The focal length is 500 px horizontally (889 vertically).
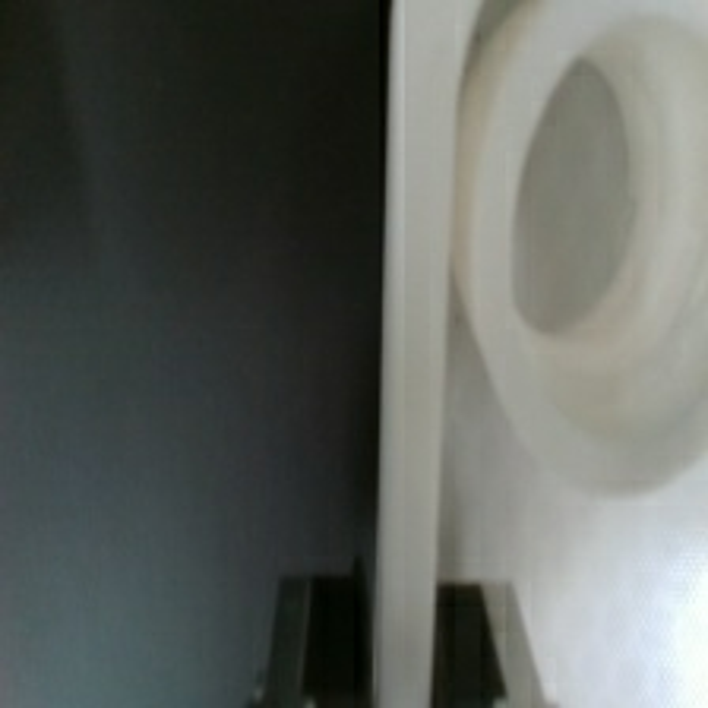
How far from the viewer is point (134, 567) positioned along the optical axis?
10.5 centimetres

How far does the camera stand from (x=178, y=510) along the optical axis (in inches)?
4.03

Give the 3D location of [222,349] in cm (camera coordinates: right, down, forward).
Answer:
(-2.6, 0.0, 9.7)

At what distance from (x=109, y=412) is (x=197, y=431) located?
0.058 feet

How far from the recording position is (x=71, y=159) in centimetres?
9.2

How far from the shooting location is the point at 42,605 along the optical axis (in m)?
0.107

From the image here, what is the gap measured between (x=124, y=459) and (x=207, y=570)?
21 millimetres

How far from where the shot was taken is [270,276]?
0.309ft

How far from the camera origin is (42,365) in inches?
3.87

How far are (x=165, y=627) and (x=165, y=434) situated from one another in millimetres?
25

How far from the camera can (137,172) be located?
0.092m

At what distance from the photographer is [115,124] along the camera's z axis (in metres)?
0.091

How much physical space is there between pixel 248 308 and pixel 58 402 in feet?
0.131

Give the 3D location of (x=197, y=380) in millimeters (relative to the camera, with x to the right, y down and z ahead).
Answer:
(-32, 4, 98)

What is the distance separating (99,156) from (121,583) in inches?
1.96

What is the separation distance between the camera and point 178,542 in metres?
0.104

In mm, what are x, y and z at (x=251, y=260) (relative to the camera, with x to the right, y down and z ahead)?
(-20, -9, 94)
